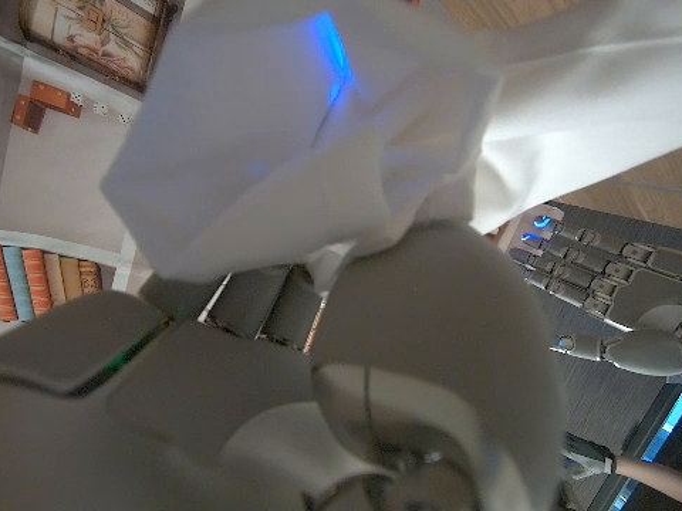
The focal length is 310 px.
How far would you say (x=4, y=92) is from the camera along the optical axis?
34.8 centimetres

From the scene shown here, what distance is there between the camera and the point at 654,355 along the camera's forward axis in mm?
309

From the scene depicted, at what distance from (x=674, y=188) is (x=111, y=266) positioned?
0.867 metres

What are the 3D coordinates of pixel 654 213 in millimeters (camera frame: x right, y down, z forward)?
(611, -75, 637)

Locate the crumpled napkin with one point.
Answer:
[309, 128]

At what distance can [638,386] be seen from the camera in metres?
1.571

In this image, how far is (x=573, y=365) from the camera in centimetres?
177.5

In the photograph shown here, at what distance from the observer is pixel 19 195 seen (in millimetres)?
380

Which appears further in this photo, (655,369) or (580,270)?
(580,270)

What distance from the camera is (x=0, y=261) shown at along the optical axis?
38.9 centimetres

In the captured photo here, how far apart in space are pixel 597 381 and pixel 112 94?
223.7 centimetres

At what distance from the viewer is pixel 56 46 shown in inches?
14.13

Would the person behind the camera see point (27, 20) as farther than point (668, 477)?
No

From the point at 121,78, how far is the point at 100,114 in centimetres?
5.1

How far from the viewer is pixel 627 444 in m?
1.561

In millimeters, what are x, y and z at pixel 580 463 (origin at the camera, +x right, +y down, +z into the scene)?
(837, 676, 1116)

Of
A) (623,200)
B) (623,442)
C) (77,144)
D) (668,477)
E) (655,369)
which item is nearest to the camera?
(655,369)

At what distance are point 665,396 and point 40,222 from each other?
2.294 m
